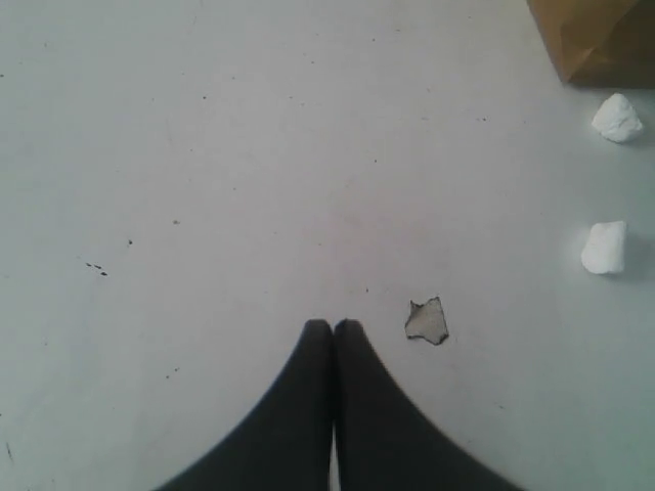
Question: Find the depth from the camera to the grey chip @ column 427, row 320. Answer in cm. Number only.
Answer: 22.3

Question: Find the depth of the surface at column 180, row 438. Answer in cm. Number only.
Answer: 18.1

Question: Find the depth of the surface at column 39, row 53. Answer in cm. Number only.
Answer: 23.6

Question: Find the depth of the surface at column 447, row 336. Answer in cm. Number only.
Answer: 22.2

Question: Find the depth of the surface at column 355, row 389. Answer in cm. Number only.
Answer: 8.5

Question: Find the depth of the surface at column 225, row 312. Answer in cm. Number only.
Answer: 20.4

